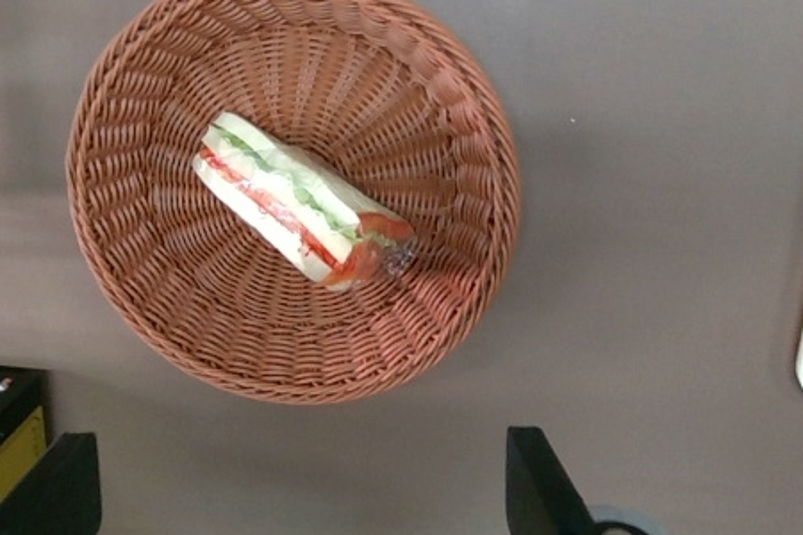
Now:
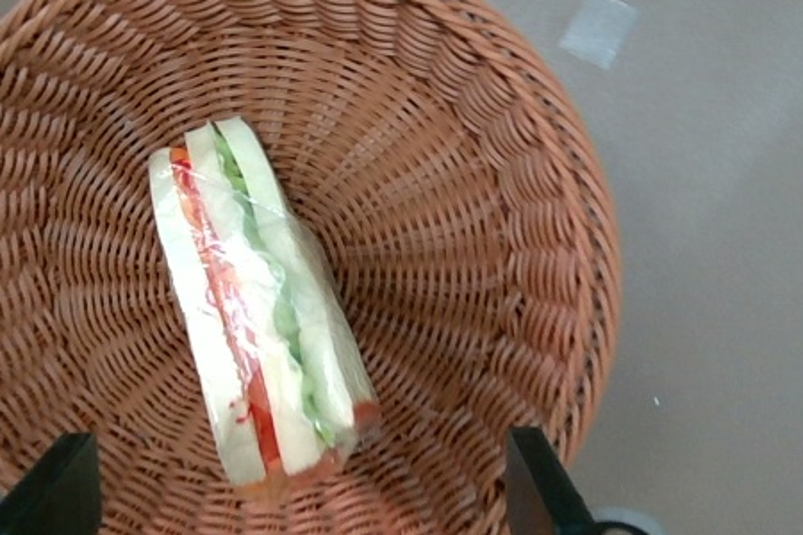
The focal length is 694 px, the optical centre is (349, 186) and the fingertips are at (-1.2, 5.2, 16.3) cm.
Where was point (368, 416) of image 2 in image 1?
[402, 230]
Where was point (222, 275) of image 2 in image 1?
[262, 197]
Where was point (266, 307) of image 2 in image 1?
[290, 195]
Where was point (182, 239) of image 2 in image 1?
[231, 191]
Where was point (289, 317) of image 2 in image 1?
[304, 192]
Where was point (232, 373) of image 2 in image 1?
[291, 236]
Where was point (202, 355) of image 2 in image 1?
[270, 235]
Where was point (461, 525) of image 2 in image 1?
[484, 255]
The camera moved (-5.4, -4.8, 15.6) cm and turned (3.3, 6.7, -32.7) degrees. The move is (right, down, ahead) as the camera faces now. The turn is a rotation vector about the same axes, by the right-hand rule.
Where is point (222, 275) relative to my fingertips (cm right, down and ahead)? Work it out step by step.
Same point in image 1: (262, 197)
Lens distortion: small
With the camera's turn undone = (262, 197) rotated by (-3.3, -6.7, 32.7) degrees = (179, 163)
Shift in y = 163 − 275 = -112 px
Pixels from centre = 163 − 186 = -23 px
Depth = (focal length × move down − pixels from centre × move ahead) ÷ shift = (694 × (-4.8) − (-23) × 15.6) ÷ (-112) = (-3331.2 − (-358.8)) ÷ (-112) = -2972.4 ÷ (-112) = 26.5 cm
Right of the camera = (x − centre x) × depth ÷ focal length = (222 − 349) × 26.5 ÷ 694 = -4.8 cm
Down from the camera = (y − centre y) × depth ÷ focal length = (275 − 186) × 26.5 ÷ 694 = 3.4 cm
From the fingertips = (right, down, depth) − fingertips = (-4.8, 3.4, 26.5) − (-1.2, 5.2, 16.3) = (-3.6, -1.8, 10.2) cm
Between the fingers? no
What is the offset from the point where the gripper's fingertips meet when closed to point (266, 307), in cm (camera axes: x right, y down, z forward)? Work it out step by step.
Same point in image 1: (290, 195)
Lens distortion: small
With the camera's turn undone = (290, 195) rotated by (-3.3, -6.7, 32.7) degrees = (205, 177)
Shift in y = 177 − 307 = -130 px
Pixels from centre = 177 − 186 = -9 px
Depth = (focal length × move down − pixels from centre × move ahead) ÷ shift = (694 × (-4.8) − (-9) × 15.6) ÷ (-130) = (-3331.2 − (-140.4)) ÷ (-130) = -3190.8 ÷ (-130) = 24.5 cm
Right of the camera = (x − centre x) × depth ÷ focal length = (266 − 349) × 24.5 ÷ 694 = -2.9 cm
Down from the camera = (y − centre y) × depth ÷ focal length = (307 − 186) × 24.5 ÷ 694 = 4.3 cm
From the fingertips = (right, down, depth) − fingertips = (-2.9, 4.3, 24.5) − (-1.2, 5.2, 16.3) = (-1.7, -0.9, 8.2) cm
Between the fingers? no
